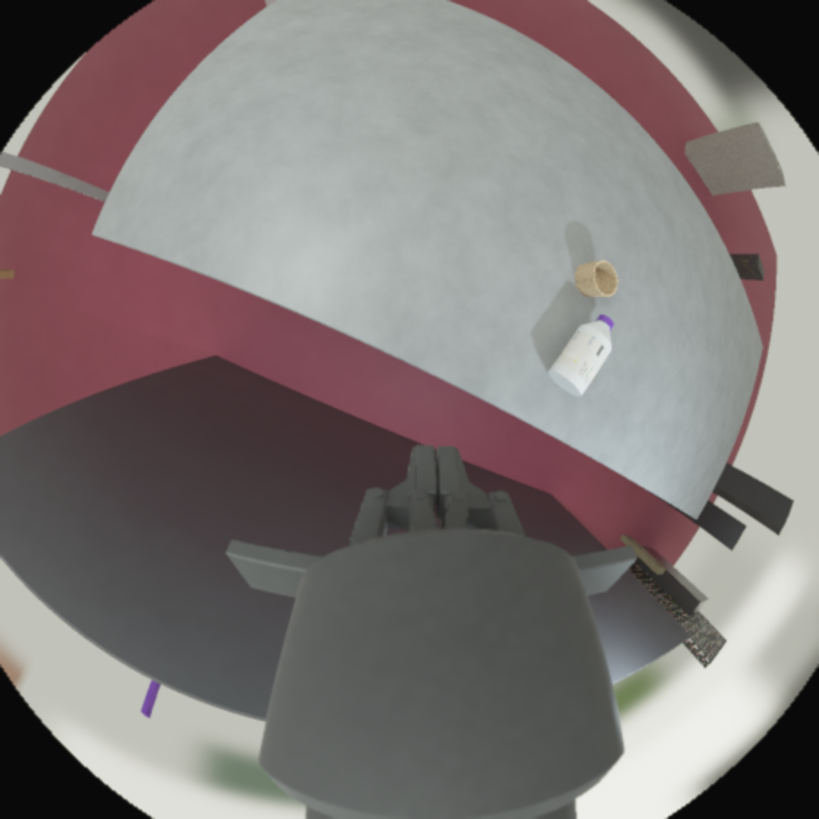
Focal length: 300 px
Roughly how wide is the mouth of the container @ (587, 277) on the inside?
5 centimetres
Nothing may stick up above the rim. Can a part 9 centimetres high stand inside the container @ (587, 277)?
no
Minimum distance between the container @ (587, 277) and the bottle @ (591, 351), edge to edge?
3 centimetres
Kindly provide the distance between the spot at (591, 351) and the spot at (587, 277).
12 centimetres
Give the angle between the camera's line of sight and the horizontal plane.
71°
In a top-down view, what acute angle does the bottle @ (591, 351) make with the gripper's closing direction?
54°
